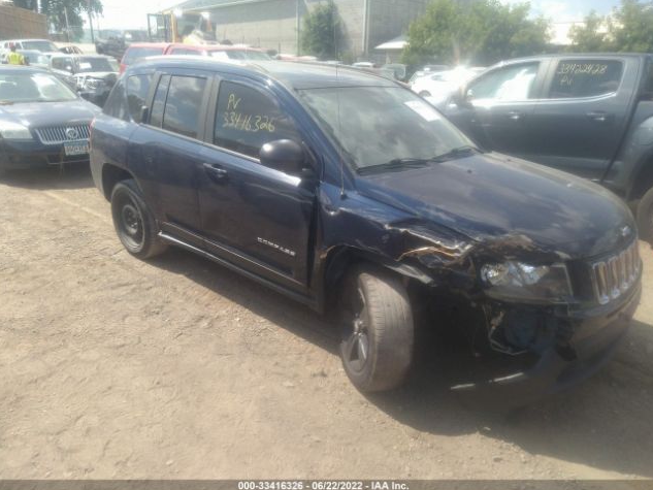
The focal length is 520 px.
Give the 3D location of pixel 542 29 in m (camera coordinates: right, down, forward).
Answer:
(12.34, -12.34, 29.91)

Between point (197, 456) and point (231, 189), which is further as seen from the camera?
point (231, 189)

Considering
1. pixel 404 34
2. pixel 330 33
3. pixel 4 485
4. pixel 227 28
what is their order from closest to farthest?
pixel 4 485 → pixel 330 33 → pixel 227 28 → pixel 404 34

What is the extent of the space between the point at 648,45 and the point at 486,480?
103 ft

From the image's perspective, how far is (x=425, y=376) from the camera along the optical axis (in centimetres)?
316

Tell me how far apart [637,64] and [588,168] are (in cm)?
115

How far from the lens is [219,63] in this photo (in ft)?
12.4

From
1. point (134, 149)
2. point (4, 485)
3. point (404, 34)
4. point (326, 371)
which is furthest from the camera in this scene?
point (404, 34)

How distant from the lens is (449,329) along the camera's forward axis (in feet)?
8.92

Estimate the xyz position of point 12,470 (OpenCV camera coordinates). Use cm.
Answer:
(-147, 106, 245)

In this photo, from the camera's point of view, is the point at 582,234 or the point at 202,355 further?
the point at 202,355

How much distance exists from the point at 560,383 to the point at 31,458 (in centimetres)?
258

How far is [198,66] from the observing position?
3905 millimetres

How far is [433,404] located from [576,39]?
3222 cm

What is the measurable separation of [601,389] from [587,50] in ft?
95.0

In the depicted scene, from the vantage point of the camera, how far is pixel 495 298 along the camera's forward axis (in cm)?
244

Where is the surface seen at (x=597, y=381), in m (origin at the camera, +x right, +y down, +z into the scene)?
(1.65, 0.83, 3.18)

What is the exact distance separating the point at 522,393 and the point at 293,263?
150cm

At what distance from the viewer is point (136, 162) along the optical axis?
4.29 meters

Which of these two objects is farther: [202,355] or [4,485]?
[202,355]

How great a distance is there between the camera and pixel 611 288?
8.60ft

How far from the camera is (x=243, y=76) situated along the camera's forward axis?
3.56 metres

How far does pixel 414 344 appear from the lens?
2.77m
